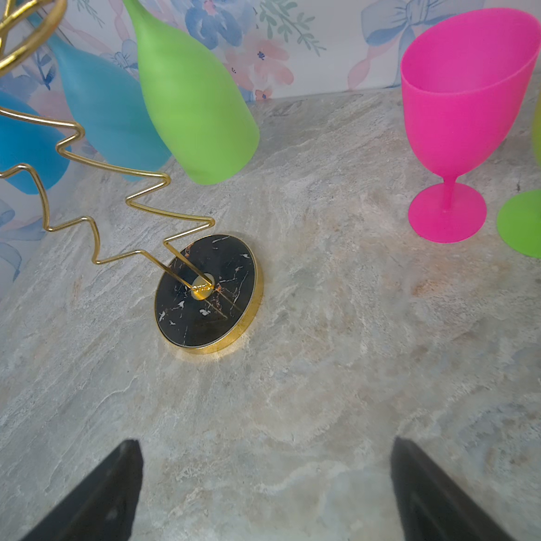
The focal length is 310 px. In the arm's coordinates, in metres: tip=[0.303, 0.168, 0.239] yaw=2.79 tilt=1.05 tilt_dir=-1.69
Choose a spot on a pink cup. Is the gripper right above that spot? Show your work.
Pink cup: pixel (467, 64)
Spot straight below the gripper: (355, 470)
Offset right in the image ≈ 0.143 m
Offset up in the image ≈ 0.257 m
Image right, in the arm's axes = (cos(yaw), sin(yaw)) = (cos(2.79), sin(2.79)) = (-0.939, 0.344)
Image up, in the arm's axes = (-sin(yaw), cos(yaw)) = (-0.344, -0.939)
Move = offset right × image right + offset up × image up = 0.143 × (-0.939, 0.344) + 0.257 × (-0.344, -0.939) = (-0.223, -0.192) m
Target = tip + move = (0.303, 0.168) + (-0.223, -0.192) = (0.080, -0.024) m
Distance to move = √((-0.223)² + (-0.192)²) = 0.294 m
Lined up (within 0.02 m)? 0.294 ≥ 0.02, so no
